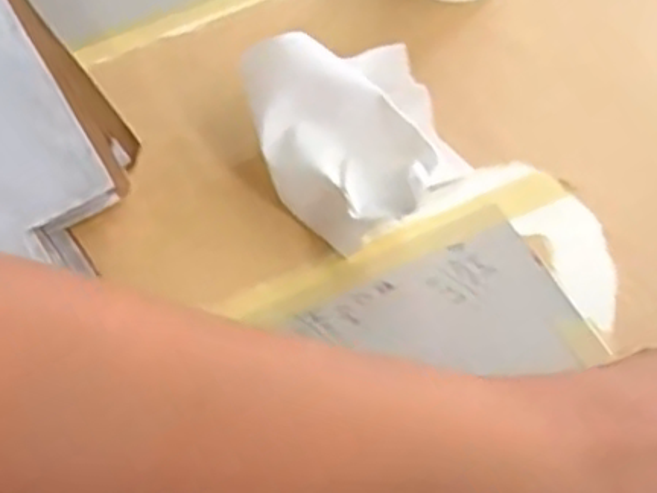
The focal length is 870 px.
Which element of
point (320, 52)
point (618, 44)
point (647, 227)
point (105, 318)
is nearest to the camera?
point (105, 318)

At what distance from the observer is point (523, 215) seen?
0.433m

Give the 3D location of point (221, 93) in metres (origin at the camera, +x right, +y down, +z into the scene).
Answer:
(-0.054, -0.076, 0.442)

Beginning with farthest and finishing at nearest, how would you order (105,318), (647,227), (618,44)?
1. (618,44)
2. (647,227)
3. (105,318)

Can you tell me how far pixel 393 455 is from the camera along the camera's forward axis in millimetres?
241

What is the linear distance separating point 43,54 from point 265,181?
0.423 ft

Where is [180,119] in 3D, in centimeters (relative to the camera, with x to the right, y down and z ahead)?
(-7.4, -6.3, 43.3)

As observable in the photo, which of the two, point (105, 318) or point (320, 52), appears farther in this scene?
point (320, 52)

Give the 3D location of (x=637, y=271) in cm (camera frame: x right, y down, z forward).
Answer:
(14.2, 1.3, 42.9)

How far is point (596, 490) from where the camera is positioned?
0.243 m

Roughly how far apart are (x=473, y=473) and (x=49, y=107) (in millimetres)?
267

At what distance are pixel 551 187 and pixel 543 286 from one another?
5.3cm

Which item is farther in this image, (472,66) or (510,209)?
(472,66)

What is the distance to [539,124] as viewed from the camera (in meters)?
0.476

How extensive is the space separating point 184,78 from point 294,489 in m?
0.263

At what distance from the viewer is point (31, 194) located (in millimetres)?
379

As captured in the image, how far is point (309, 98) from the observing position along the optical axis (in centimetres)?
40.7

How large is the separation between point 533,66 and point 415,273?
0.146 meters

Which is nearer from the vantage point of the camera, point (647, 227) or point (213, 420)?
point (213, 420)

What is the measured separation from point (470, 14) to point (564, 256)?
150 millimetres

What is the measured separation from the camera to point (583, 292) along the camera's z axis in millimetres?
417

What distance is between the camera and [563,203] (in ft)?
1.436

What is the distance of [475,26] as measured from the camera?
0.493 m
